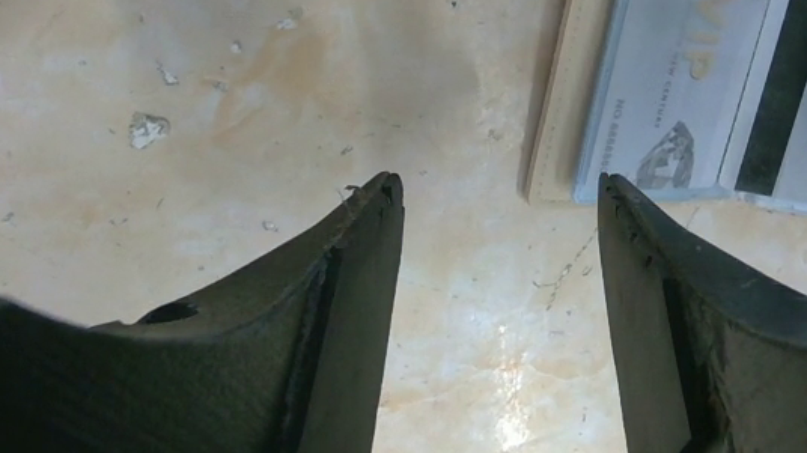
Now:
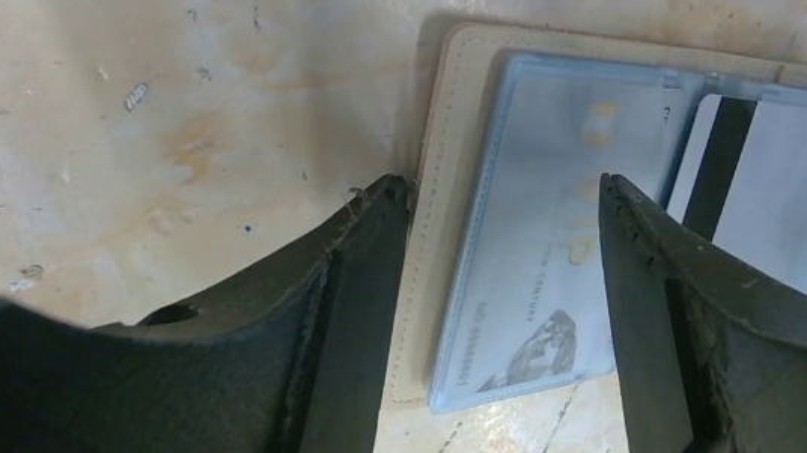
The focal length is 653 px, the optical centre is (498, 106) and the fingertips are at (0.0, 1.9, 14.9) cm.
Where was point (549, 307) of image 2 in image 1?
[673, 117]
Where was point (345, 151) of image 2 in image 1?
out of view
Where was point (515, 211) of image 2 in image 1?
[650, 17]
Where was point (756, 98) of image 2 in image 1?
out of view
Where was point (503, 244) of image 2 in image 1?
[639, 45]
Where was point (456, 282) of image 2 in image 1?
[601, 73]
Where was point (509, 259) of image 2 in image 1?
[642, 62]
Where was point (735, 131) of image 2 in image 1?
out of view
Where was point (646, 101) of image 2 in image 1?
out of view
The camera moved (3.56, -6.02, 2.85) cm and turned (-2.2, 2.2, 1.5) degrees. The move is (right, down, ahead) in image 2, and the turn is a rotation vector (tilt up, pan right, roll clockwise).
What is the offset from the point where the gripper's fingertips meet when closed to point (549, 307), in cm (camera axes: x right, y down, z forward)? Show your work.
Same point in image 1: (673, 117)
Lens distortion: small
With the camera's turn undone = (673, 117) rotated by (2.2, -2.2, -1.5) degrees = (646, 88)
Shift in y = 88 - 307 = -219 px
Pixels from centre = 88 - 106 = -18 px
Depth = (focal length * move down - pixels from centre * move ahead) / shift = (653 * (-6.02) - (-18) * 2.85) / (-219) = (-3931.06 - (-51.3)) / (-219) = -3879.76 / (-219) = 17.7 cm
Right of the camera = (x - centre x) * depth / focal length = (549 - 498) * 17.7 / 653 = 1.4 cm
Down from the camera = (y - centre y) * depth / focal length = (307 - 106) * 17.7 / 653 = 5.4 cm
Offset = (right, down, depth) - fingertips = (1.4, 5.4, 17.7) - (0.0, 1.9, 14.9) = (1.4, 3.5, 2.8) cm
Would the fingertips close on that exact spot? no
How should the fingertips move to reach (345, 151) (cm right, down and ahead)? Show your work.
Same point in image 1: out of view, so can't triangulate
Depth by eye ~ 14.6 cm
Right of the camera = (x - centre x) * depth / focal length = (345 - 498) * 14.6 / 653 = -3.4 cm
Down from the camera = (y - centre y) * depth / focal length = (151 - 106) * 14.6 / 653 = 1.0 cm
Offset = (right, down, depth) - fingertips = (-3.4, 1.0, 14.6) - (0.0, 1.9, 14.9) = (-3.4, -0.9, -0.3) cm
Would the fingertips close on that exact spot? maybe
